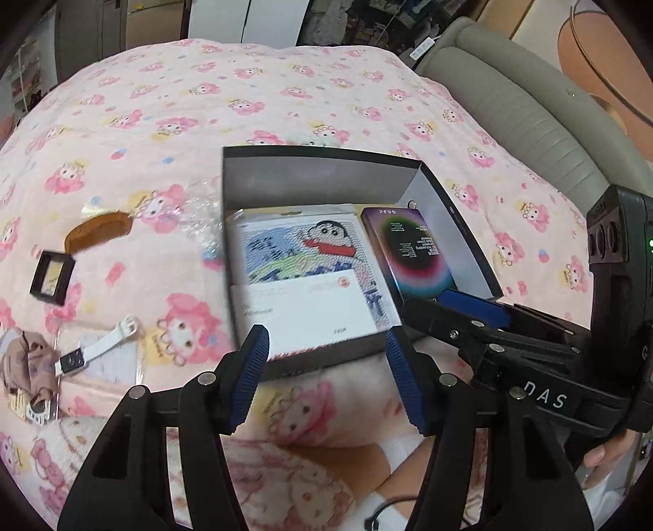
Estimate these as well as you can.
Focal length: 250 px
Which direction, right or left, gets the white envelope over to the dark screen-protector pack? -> right
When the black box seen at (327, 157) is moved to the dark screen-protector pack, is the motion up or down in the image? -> down
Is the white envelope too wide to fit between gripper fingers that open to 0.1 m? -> no
